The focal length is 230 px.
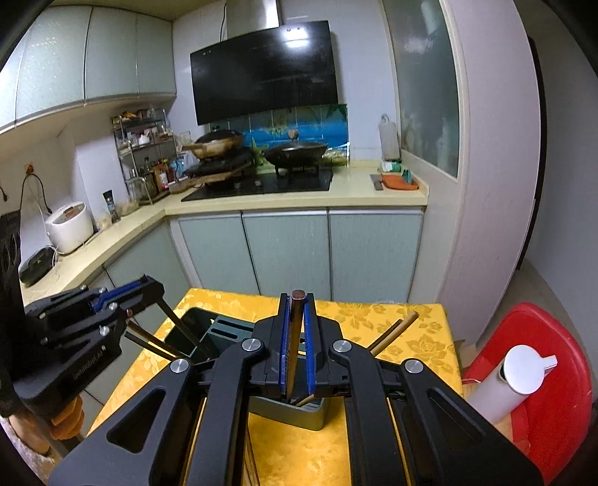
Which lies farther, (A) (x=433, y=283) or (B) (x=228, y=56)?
(B) (x=228, y=56)

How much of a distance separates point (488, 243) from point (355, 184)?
610 mm

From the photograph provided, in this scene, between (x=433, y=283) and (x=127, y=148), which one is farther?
(x=127, y=148)

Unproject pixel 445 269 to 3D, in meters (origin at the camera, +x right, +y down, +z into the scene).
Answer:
(0.466, 0.076, 0.611)

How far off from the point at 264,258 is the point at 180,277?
1.743ft

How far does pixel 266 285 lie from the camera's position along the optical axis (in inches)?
44.59

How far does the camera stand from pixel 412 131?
89.3cm

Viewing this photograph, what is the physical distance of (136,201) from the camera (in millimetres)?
1111

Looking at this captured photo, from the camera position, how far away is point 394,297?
103.2cm

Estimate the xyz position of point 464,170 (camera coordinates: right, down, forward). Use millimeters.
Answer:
(433, -193, 455)

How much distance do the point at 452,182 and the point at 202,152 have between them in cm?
108.1

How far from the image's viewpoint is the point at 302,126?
122.4cm

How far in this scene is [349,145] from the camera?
123.7 cm

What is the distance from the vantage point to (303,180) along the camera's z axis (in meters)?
1.070

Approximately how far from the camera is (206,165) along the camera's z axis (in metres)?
1.038

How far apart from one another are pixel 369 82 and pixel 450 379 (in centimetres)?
137.5

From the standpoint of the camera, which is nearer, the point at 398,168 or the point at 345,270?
the point at 345,270

